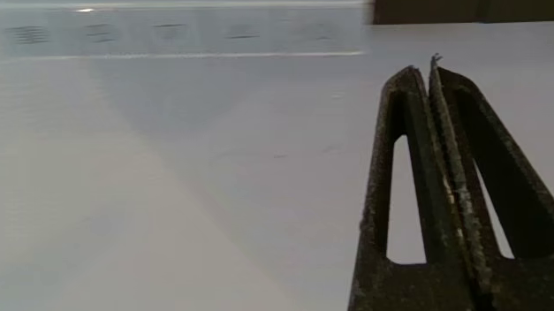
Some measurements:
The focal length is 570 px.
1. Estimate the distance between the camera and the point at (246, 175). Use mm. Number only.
203
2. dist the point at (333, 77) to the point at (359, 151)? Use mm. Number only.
36
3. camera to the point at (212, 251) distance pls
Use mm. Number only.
242
